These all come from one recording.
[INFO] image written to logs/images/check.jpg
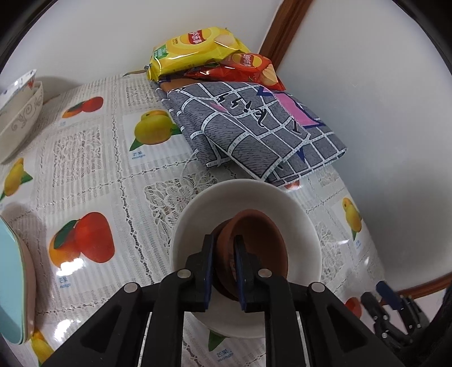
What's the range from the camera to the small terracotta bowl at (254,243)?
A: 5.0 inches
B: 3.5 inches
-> A
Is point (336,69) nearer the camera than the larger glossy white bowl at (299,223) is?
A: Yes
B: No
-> B
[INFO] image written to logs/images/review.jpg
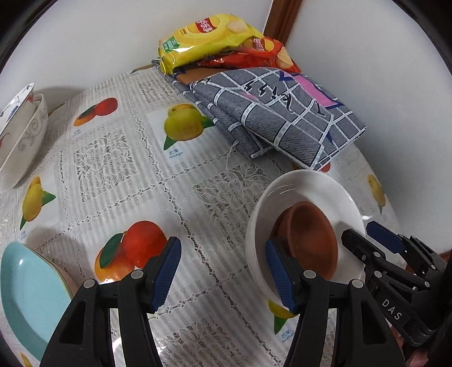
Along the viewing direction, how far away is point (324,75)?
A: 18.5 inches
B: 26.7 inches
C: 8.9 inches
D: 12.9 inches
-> D
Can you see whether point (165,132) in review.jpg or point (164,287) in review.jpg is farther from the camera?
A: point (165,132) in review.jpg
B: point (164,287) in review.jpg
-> A
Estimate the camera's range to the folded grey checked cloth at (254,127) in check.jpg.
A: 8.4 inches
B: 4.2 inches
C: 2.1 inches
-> A
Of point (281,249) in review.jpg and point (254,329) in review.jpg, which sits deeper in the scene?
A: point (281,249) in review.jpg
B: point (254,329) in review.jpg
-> B
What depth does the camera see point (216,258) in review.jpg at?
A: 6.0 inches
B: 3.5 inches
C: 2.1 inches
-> A
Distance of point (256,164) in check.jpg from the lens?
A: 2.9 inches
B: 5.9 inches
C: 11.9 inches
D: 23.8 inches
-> B
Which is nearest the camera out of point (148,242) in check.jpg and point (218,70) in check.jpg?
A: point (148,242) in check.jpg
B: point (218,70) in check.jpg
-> A
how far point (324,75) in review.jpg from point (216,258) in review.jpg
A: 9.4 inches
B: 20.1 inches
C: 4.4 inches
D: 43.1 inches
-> B
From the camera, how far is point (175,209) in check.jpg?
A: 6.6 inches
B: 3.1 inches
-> A
